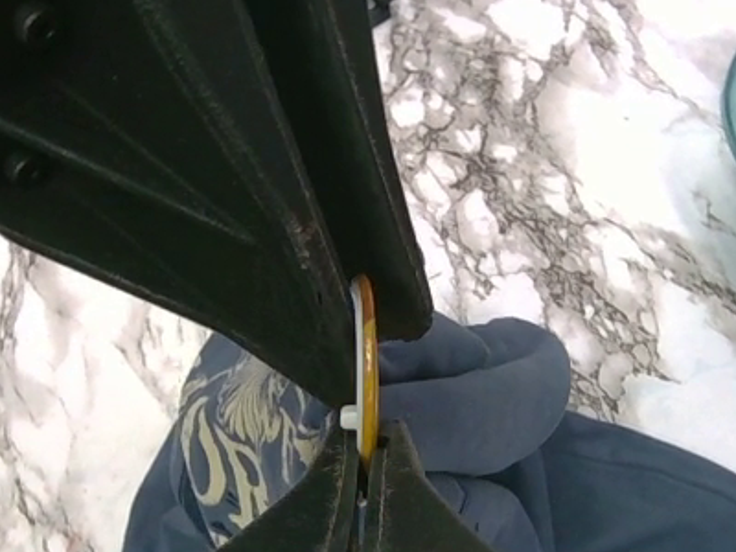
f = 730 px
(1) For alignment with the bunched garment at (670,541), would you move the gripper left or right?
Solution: right
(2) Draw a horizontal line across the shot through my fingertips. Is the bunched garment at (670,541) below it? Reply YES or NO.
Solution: YES.
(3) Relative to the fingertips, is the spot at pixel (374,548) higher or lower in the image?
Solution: Lower.
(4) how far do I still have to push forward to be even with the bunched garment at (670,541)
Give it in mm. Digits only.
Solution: 62
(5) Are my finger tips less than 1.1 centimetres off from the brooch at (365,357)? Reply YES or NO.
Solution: NO.
